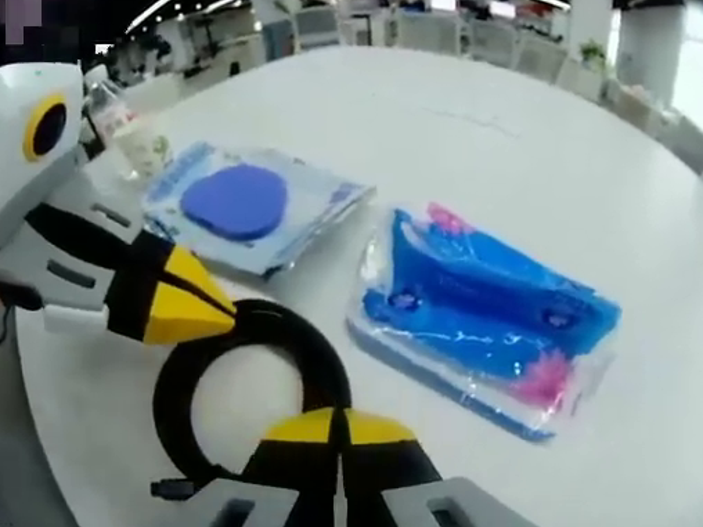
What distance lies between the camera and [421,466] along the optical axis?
6.4 centimetres

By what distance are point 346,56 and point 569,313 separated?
882mm

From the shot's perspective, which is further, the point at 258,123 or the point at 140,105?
the point at 140,105

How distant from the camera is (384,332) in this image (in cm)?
14.5

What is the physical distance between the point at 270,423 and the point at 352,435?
0.203 feet

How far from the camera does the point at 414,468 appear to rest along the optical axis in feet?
0.21

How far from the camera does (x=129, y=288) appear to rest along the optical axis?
0.333ft

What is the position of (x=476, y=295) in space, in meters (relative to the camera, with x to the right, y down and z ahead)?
(0.063, 0.015, 0.138)

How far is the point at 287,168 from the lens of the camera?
0.24 metres

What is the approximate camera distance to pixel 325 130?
0.32 m

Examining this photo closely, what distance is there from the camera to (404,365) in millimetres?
138

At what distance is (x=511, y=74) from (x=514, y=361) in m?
0.87

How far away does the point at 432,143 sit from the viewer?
0.29 metres

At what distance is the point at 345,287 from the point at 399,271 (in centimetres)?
3.5

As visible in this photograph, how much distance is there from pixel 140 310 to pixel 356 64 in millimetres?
732

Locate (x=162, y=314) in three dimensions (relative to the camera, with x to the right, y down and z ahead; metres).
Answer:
(-0.081, 0.021, 0.106)

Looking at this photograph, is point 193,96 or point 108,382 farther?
point 193,96

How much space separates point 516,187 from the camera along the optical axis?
235mm

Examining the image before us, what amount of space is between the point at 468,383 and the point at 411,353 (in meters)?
0.03

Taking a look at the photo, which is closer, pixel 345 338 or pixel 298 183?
pixel 345 338

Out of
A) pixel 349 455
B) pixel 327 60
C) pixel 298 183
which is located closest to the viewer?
pixel 349 455

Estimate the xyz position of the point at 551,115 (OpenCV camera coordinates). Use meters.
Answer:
(0.368, -0.278, 0.396)

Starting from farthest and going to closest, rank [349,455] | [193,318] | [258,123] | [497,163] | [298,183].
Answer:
[258,123] > [497,163] > [298,183] > [193,318] > [349,455]
